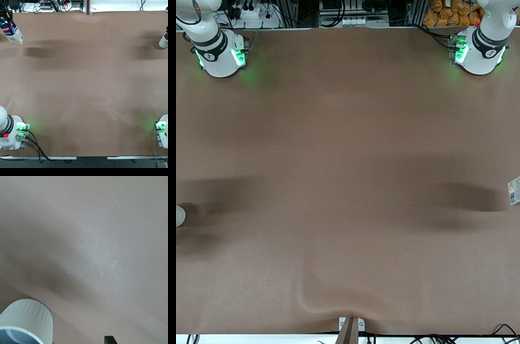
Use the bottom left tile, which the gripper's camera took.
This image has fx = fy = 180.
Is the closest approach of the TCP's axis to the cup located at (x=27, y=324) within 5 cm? yes
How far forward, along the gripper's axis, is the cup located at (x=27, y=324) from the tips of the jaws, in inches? roughly 0.8 in
